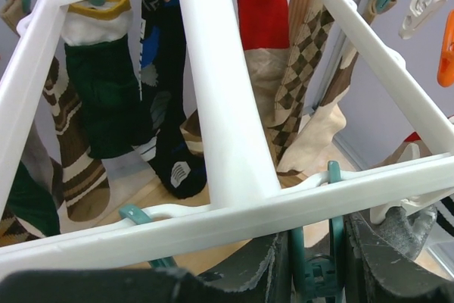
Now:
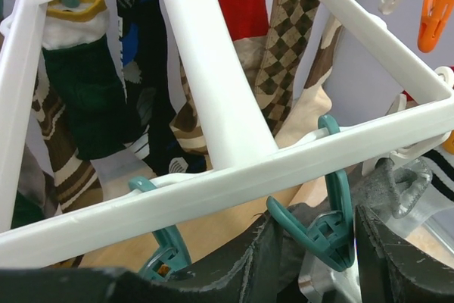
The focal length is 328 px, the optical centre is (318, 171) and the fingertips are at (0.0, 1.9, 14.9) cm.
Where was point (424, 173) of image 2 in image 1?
[429, 211]
